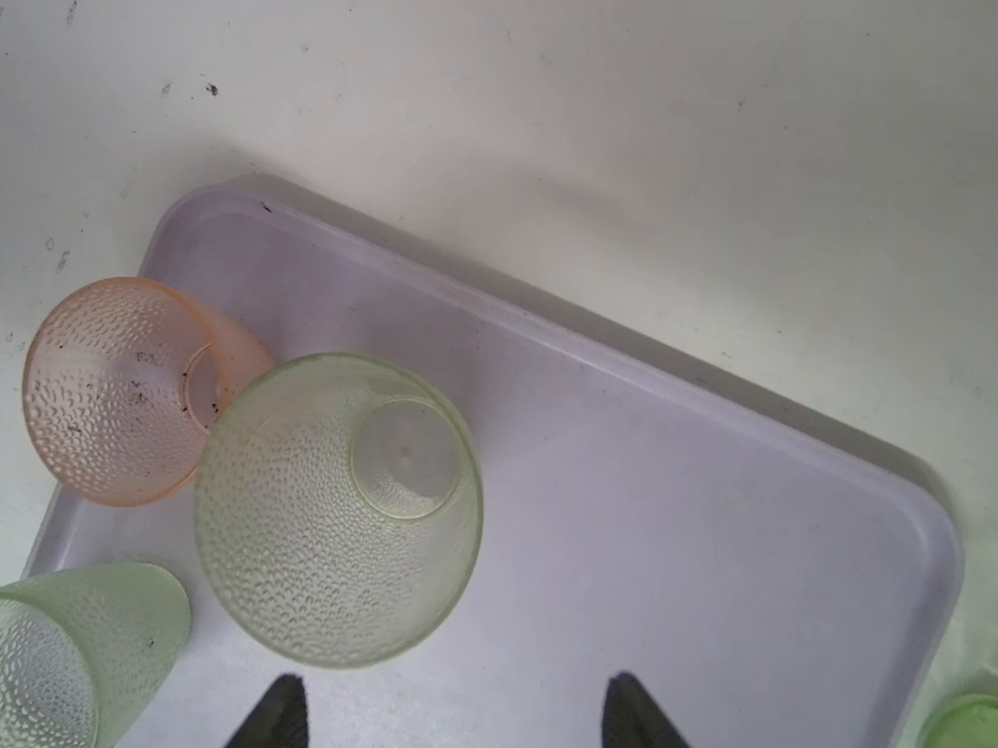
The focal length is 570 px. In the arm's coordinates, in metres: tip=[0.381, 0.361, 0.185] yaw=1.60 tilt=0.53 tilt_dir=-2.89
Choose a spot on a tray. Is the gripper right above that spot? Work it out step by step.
Tray: at (707, 554)
Spot straight below the gripper: (496, 515)
Gap right in the image ~ 0.093 m
Gap up in the image ~ -0.015 m
Image right, in the arm's axes = (cos(yaw), sin(yaw)) = (cos(1.60), sin(1.60)) = (-0.029, 1.000)
Image up, in the arm's axes = (-sin(yaw), cos(yaw)) = (-1.000, -0.029)
Move = gap right * image right + gap up * image up = 0.093 * (-0.029, 1.000) + (-0.015) * (-1.000, -0.029) = (0.012, 0.093) m
Goal = tip + move = (0.381, 0.361) + (0.012, 0.093) = (0.393, 0.454) m
Distance to move = sqrt(0.012**2 + 0.093**2) = 0.094 m
Lined up (within 0.02 m)? 0.094 >= 0.02, so no
